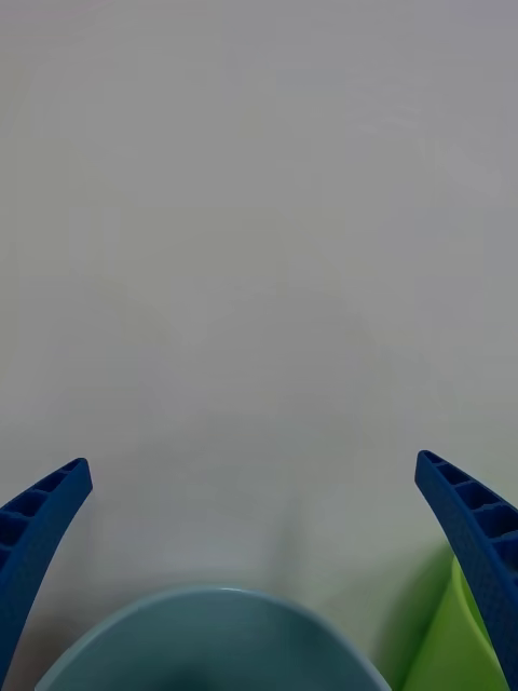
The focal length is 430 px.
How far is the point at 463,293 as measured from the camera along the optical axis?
0.22 metres

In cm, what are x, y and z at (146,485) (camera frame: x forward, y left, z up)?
(20.4, 5.4, -6.6)

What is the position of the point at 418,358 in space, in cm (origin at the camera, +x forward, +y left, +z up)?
(22.5, -8.5, -0.6)

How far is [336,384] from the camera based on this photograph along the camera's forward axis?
21.5 cm

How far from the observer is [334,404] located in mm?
220

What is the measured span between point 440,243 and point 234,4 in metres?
0.13

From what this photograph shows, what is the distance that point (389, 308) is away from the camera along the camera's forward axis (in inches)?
8.17

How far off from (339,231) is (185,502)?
152mm

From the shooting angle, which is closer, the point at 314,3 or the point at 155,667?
the point at 314,3

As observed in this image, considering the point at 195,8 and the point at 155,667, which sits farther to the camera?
the point at 155,667

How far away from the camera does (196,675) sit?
0.23 m

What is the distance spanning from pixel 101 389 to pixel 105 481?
4.8 centimetres

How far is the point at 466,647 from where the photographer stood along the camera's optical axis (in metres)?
0.24

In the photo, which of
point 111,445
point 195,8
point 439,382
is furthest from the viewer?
point 439,382

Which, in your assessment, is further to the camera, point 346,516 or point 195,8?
point 346,516

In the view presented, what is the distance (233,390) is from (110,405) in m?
0.06

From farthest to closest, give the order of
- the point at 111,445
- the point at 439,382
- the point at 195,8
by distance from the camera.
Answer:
the point at 439,382 > the point at 111,445 > the point at 195,8

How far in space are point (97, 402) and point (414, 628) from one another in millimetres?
275

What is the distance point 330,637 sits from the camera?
0.712ft

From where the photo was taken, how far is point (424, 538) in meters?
0.28

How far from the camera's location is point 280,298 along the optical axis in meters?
0.19

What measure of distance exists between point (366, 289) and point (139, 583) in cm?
19.2

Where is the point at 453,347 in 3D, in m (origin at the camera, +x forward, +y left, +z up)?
(0.229, -0.107, 0.000)
